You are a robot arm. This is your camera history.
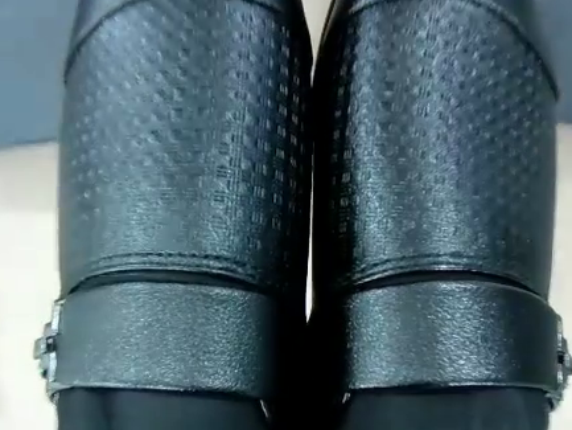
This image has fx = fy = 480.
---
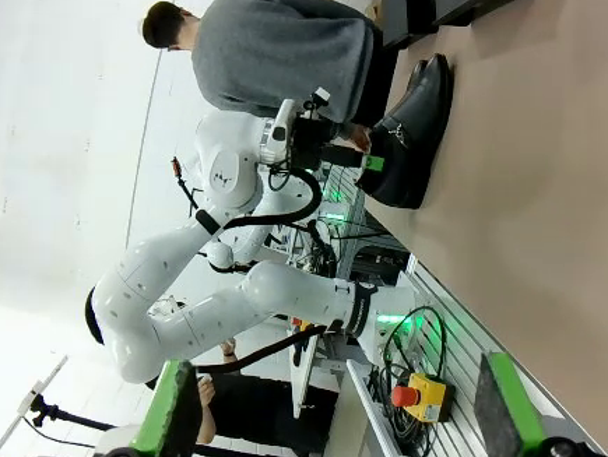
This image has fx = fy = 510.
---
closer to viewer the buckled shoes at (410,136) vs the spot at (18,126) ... The buckled shoes at (410,136)
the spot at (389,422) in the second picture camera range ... 105.7 cm
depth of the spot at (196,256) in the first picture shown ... 9.6 cm
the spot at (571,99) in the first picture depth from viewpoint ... 29.3 cm
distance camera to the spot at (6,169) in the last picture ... 478.3 cm
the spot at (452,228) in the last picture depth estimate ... 69.7 cm
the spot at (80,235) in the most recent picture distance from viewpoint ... 511.1 cm
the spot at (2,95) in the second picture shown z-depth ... 462.1 cm
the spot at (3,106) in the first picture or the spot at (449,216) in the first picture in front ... The spot at (449,216) in the first picture
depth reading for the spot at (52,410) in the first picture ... 41.5 cm
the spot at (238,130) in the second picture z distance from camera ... 87.6 cm
